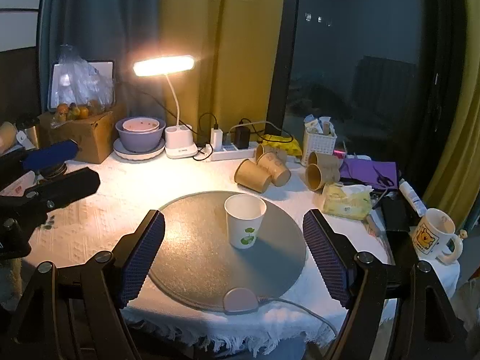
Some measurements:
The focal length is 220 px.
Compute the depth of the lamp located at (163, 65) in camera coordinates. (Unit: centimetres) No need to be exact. 50 cm
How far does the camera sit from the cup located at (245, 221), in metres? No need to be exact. 0.34 m
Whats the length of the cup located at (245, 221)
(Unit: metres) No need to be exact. 0.10 m
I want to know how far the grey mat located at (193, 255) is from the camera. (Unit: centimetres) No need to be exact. 36 cm
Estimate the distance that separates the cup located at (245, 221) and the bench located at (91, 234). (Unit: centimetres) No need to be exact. 30 cm
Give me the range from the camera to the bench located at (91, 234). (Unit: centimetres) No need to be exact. 35 cm
